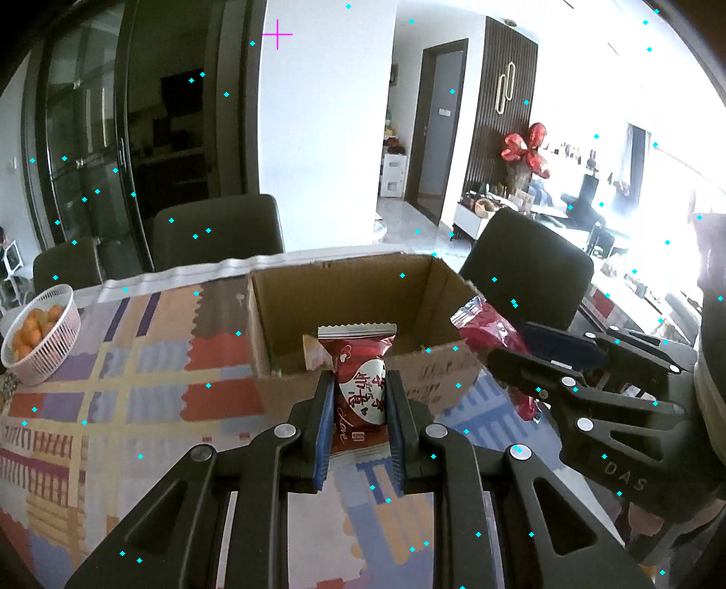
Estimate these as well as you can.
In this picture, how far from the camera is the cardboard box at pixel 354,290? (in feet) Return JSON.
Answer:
{"value_ft": 1.1}
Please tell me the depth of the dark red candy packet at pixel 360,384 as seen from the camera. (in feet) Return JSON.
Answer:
{"value_ft": 0.4}
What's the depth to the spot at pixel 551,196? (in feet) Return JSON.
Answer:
{"value_ft": 9.0}
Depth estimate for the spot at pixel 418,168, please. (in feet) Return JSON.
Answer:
{"value_ft": 10.5}
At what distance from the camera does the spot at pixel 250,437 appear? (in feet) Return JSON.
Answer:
{"value_ft": 0.9}
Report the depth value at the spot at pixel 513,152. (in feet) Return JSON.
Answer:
{"value_ft": 6.4}
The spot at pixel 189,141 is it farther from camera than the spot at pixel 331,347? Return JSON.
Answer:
{"value": true}
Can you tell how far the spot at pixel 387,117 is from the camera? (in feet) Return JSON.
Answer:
{"value_ft": 10.9}
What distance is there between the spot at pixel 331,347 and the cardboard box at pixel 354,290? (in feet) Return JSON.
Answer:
{"value_ft": 0.7}
